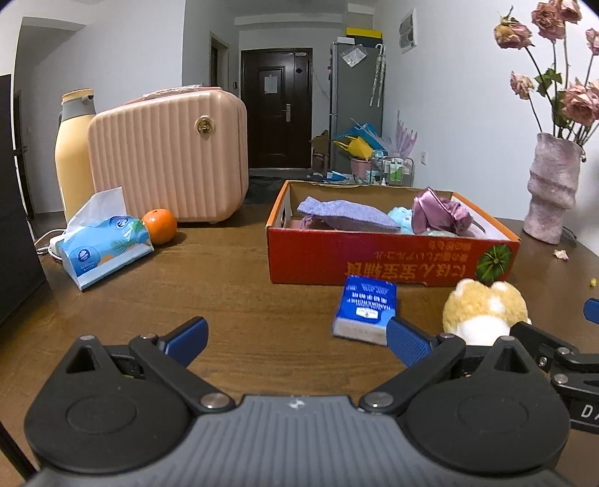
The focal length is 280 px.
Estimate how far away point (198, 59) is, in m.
2.38
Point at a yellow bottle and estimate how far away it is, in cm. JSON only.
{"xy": [75, 181], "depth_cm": 44.2}
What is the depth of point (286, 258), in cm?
31.0
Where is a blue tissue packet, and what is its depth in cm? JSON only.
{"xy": [96, 251], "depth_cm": 30.1}
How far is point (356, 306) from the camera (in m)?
0.25
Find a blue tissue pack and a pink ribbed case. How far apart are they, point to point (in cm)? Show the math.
Blue tissue pack: pixel (369, 301), depth ≈ 25.3 cm
Pink ribbed case: pixel (148, 146), depth ≈ 40.5 cm
Gap across the image ≈ 39.1 cm
Depth gap = 40.5 − 25.3 = 15.2 cm
Distance = √(gap across the image² + depth gap²) = √(39.1² + 15.2²) = 42.0 cm
